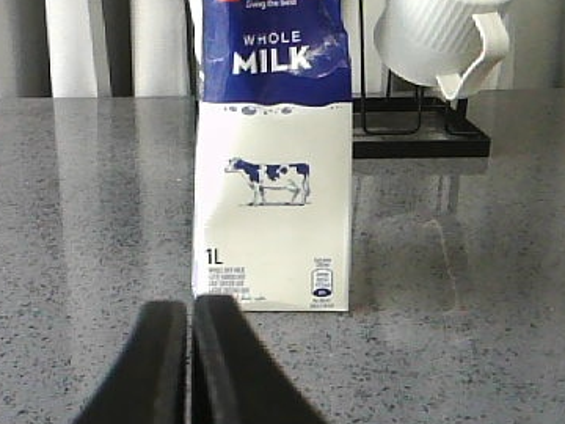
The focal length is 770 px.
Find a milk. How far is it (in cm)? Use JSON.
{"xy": [275, 96], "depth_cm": 33.1}
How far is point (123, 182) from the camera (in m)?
0.544
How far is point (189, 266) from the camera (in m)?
0.421
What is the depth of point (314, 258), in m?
0.361
